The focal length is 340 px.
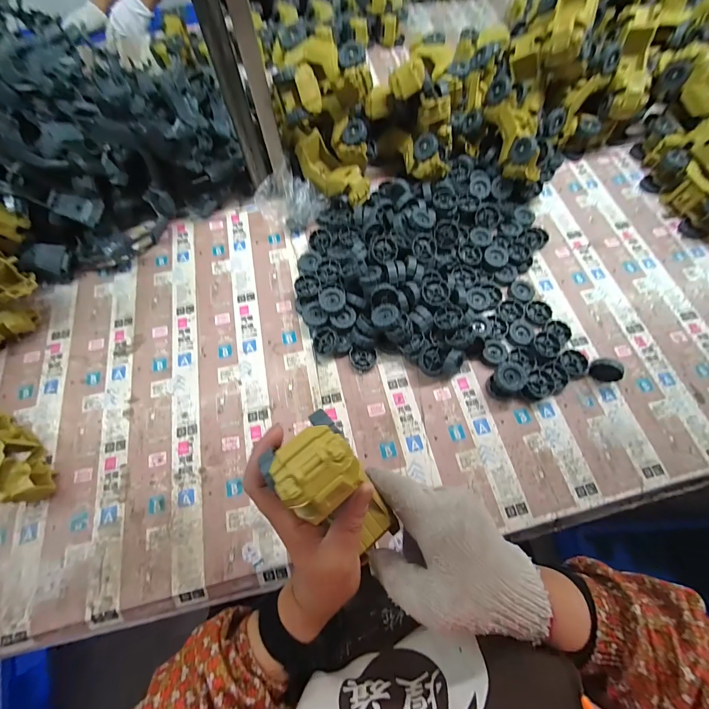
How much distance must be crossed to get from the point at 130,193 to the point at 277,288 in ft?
1.007

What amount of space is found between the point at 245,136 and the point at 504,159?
1.379 feet

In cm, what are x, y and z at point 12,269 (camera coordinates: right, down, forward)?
(-49.0, -12.1, 48.0)

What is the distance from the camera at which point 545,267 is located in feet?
1.808

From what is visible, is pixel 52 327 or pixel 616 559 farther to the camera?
pixel 616 559

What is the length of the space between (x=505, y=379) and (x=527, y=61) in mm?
564

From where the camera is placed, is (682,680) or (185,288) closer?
(682,680)

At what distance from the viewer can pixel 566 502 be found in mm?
413

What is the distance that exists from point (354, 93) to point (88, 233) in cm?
48.4

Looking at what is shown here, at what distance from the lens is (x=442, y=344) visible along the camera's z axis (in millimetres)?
474

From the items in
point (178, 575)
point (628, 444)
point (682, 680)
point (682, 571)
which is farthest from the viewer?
point (682, 571)

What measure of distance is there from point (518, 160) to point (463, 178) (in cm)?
8.8

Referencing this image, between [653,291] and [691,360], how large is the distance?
11.8 cm

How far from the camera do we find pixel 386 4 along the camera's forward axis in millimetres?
732

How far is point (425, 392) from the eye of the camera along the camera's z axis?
468 mm

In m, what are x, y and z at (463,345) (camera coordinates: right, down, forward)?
(0.146, -0.012, 0.447)

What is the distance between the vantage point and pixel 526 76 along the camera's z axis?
591 millimetres

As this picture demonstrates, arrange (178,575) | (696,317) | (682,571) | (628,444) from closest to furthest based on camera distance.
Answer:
(178,575) < (628,444) < (696,317) < (682,571)

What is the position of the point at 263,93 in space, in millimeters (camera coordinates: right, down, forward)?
(-124, -356, 458)

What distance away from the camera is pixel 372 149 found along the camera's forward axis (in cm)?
55.9

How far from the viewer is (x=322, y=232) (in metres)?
0.536

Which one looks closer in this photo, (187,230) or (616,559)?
(187,230)

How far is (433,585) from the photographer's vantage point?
24.3 centimetres
